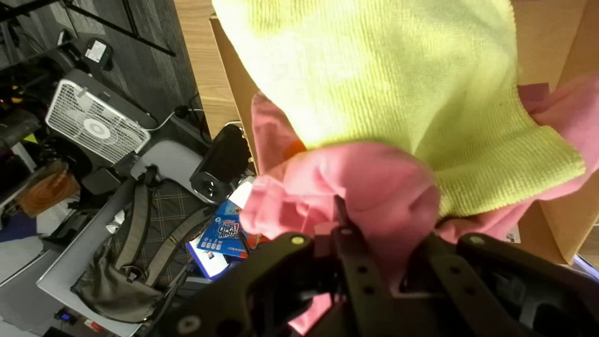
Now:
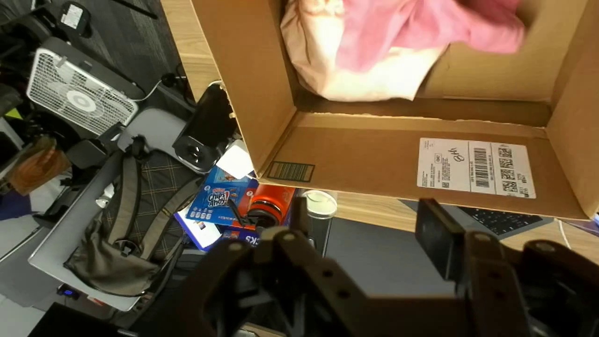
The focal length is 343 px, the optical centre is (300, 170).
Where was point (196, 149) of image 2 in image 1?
[211, 183]
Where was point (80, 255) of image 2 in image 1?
[87, 280]
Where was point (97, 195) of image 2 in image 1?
[108, 221]
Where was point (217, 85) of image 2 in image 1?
[233, 125]
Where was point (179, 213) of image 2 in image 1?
[191, 243]
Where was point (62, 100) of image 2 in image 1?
[78, 127]
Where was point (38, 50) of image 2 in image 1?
[61, 81]
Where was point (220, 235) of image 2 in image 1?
[227, 265]
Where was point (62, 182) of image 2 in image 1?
[69, 205]
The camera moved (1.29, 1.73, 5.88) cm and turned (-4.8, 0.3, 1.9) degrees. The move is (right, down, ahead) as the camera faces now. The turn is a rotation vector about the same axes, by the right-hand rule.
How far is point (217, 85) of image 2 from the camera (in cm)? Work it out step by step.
In image 1: (233, 125)
Lens distortion: small
With the camera's turn undone = (233, 125) rotated by (4.8, -0.3, -1.9) degrees = (228, 98)
Shift in y = 98 − 85 = 13 px
Pixels from centre = 98 − 170 = -72 px
Depth = (focal length × move down − pixels from centre × move ahead) / shift = (343 × 1.73 − (-72) × 5.88) / 13 = (593.39 − (-423.36)) / 13 = 1016.75 / 13 = 78.2 cm
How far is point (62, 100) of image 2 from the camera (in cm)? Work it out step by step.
In image 1: (78, 127)
Lens distortion: small
With the camera's turn undone = (78, 127) rotated by (4.8, -0.3, -1.9) degrees = (71, 105)
Shift in x = 71 − 62 = 9 px, too small to triangulate
Estimated depth ≈ 198.0 cm
